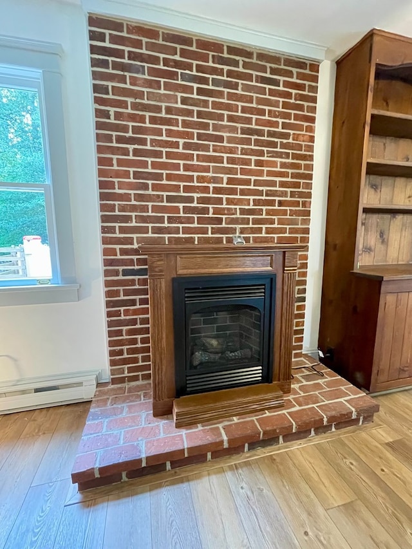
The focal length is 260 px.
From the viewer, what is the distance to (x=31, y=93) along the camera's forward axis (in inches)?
64.2

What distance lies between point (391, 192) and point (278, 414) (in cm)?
203

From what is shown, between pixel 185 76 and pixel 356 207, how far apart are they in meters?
1.48

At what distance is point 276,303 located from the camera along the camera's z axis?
65.4 inches

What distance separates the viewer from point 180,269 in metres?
1.46

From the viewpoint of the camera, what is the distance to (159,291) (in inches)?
56.5

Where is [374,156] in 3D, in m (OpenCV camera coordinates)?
(1.39, -0.97, 2.16)

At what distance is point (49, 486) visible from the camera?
1.26m

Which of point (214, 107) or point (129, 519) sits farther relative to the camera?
point (214, 107)

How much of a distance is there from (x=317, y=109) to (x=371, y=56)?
410 millimetres

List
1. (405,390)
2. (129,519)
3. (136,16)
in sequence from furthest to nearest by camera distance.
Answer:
(405,390), (136,16), (129,519)

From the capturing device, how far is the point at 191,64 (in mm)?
1684

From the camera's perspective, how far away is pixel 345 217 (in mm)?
2002

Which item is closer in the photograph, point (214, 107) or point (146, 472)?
point (146, 472)

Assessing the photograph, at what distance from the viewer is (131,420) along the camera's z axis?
1.51 meters

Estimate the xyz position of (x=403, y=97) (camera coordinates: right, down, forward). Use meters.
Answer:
(1.60, -1.44, 2.12)

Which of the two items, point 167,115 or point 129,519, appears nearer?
point 129,519

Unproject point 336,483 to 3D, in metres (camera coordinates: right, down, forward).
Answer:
(0.64, 1.02, 1.29)

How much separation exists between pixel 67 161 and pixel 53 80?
1.52 ft

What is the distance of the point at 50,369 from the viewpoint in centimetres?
180

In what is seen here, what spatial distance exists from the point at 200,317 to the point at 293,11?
1931 millimetres

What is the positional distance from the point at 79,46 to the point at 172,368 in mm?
2019

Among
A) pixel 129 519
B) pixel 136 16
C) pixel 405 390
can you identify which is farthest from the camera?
pixel 405 390
